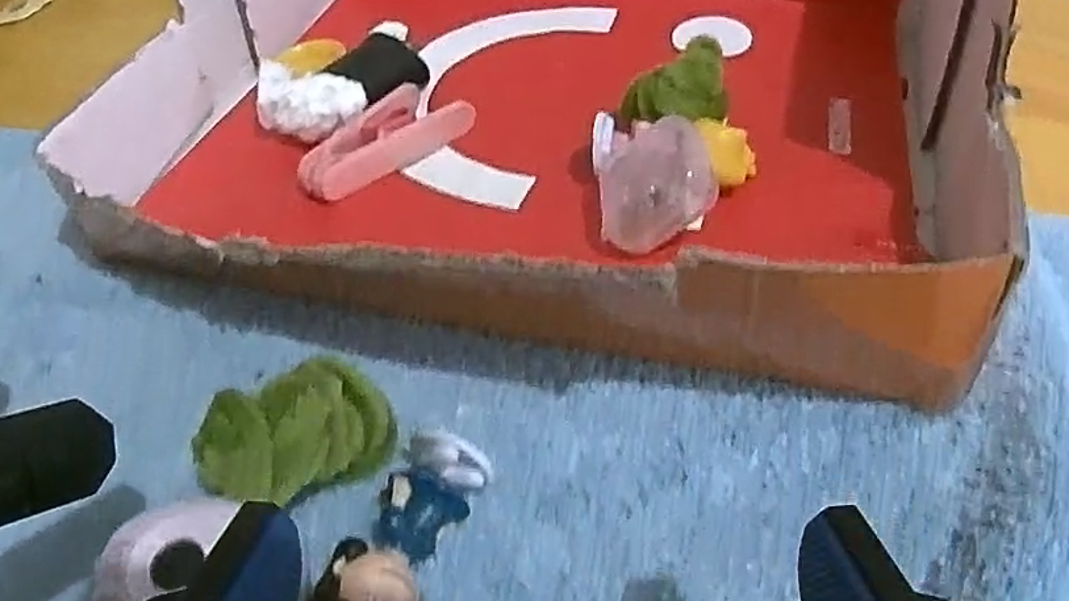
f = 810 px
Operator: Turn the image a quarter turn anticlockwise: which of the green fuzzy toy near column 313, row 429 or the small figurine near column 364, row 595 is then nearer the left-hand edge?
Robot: the green fuzzy toy
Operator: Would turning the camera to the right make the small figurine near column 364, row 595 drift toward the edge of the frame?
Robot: yes
